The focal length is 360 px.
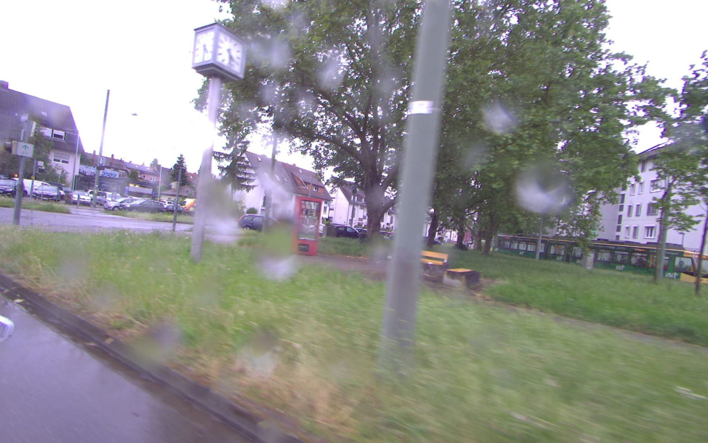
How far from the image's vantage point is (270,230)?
26.3 m

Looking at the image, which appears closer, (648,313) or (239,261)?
(239,261)

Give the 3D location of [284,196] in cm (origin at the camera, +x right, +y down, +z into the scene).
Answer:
(-1303, -619, 6656)

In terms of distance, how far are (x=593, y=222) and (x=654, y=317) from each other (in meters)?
28.3

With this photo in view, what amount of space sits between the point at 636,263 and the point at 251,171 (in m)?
54.4

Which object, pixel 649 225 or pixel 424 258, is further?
pixel 649 225

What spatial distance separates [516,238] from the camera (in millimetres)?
50447

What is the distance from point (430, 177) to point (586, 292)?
420 inches

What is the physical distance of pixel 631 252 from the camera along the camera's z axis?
33.8m

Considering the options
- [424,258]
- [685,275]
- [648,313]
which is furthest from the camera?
[685,275]

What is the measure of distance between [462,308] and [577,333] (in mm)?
1588

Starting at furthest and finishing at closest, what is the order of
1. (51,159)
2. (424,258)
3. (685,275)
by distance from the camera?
(51,159) → (685,275) → (424,258)

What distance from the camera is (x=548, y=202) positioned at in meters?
16.4

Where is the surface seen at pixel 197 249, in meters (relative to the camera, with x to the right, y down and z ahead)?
(-3.26, 0.36, 7.52)

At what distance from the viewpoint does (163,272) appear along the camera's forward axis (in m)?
6.37

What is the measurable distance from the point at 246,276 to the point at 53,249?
3260mm

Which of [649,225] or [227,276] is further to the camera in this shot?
[649,225]

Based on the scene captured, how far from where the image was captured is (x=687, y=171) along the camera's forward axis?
626 inches

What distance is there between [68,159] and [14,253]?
58.7 meters

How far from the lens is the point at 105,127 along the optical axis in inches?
1484

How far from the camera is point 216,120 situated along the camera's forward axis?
7568 mm

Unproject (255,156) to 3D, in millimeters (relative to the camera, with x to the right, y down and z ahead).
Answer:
(-18073, -13041, 65877)

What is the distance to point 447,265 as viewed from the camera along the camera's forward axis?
13908mm
